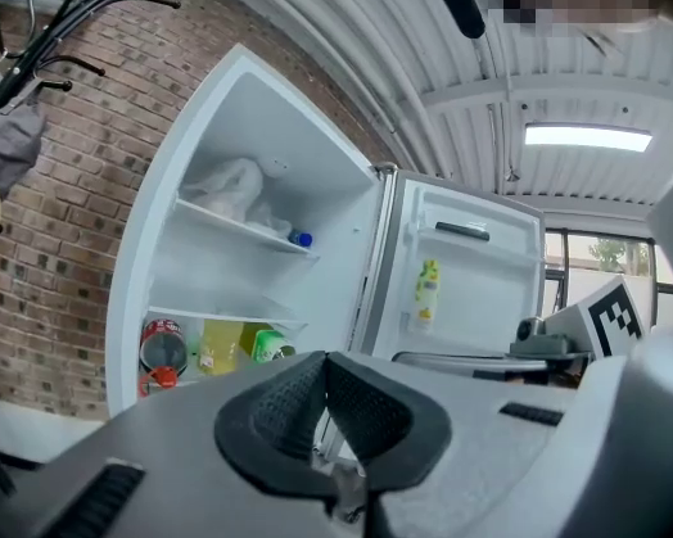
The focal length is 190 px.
- the surface at 315,118 to the surface at 330,112 straight line (cm): 108.1
- measured depth of the surface at 376,274 (cm): 46.1
- the surface at 506,240 depth value (cm): 41.6
- range to the surface at 330,112 (cm): 109.8
- the surface at 335,254 range from camera (cm): 55.4
